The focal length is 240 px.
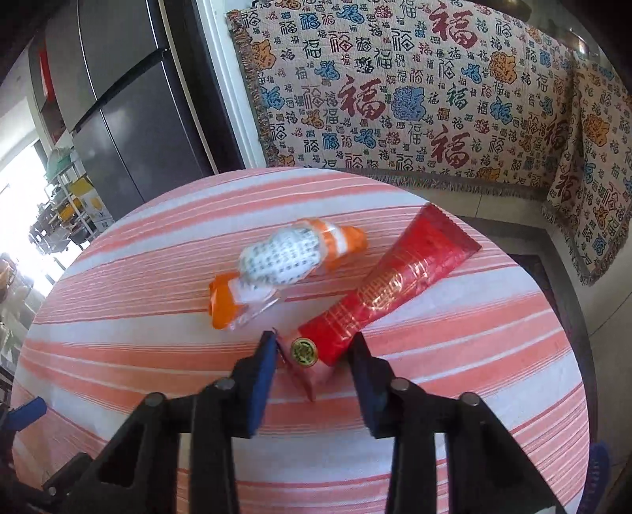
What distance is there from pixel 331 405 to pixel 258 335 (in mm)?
61

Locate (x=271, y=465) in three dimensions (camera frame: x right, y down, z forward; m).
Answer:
(-0.020, 0.094, 0.090)

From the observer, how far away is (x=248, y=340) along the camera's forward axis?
14.0cm

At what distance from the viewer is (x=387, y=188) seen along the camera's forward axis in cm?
22.9

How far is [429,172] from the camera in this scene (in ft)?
2.087

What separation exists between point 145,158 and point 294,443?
103.5 centimetres

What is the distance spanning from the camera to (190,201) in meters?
0.278

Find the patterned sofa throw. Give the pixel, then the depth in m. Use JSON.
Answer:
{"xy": [415, 99], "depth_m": 0.470}

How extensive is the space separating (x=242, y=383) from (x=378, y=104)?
0.681 meters

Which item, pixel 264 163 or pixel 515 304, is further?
pixel 264 163

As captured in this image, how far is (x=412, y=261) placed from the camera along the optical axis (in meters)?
0.113

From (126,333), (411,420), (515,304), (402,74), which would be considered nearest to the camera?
(411,420)

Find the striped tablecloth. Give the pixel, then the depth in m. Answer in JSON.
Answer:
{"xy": [119, 356], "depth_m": 0.139}

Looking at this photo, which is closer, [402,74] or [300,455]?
[300,455]

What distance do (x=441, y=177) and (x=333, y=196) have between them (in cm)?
60.5

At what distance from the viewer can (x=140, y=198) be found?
2.903 ft

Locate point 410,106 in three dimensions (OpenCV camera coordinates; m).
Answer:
(0.259, -0.444, 0.490)

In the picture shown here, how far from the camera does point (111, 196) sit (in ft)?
2.997

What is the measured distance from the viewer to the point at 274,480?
0.085 meters
